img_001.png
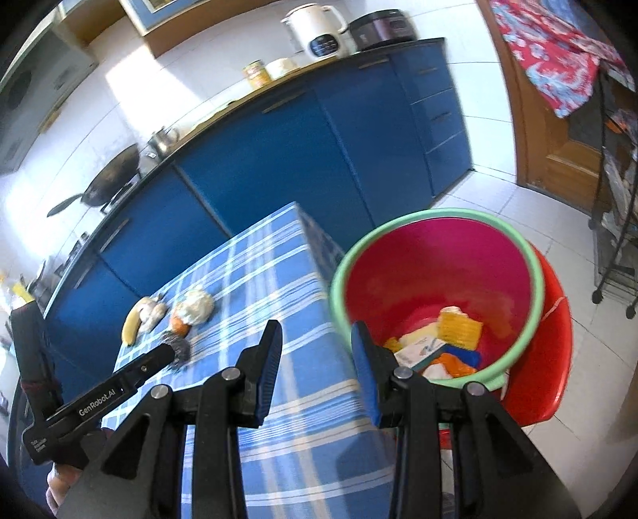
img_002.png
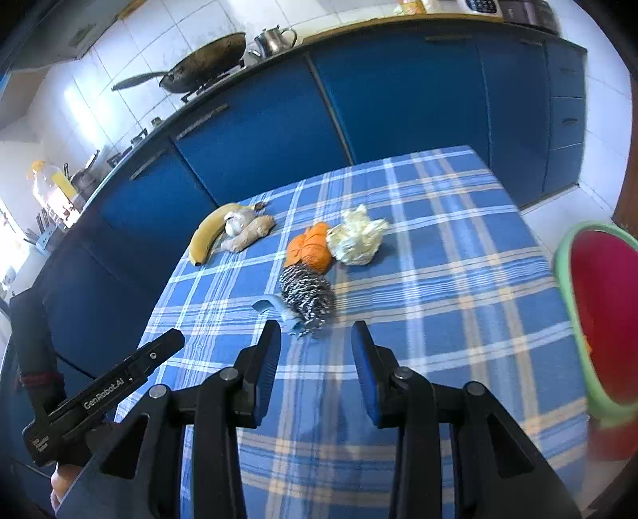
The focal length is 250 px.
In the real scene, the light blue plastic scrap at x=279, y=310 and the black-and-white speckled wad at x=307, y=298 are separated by four centimetres, point to point.
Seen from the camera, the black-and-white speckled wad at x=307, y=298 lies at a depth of twenty-one centimetres.
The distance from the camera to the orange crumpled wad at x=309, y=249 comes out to twenty-six centimetres.
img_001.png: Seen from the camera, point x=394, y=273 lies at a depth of thirty-seven centimetres.
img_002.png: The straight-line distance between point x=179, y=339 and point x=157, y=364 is three centimetres.
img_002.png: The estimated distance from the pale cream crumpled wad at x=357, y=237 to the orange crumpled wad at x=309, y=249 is six centimetres.
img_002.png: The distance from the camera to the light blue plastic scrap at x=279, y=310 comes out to twenty-three centimetres.
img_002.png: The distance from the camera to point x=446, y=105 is forty-eight centimetres.
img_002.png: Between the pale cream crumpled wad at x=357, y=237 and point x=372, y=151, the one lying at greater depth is point x=372, y=151.
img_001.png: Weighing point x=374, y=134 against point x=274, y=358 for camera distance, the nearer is point x=274, y=358.
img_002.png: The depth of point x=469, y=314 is seventeen centimetres.
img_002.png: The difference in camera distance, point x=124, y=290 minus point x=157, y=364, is fifty-seven centimetres.
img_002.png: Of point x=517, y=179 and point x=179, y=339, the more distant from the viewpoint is point x=517, y=179.
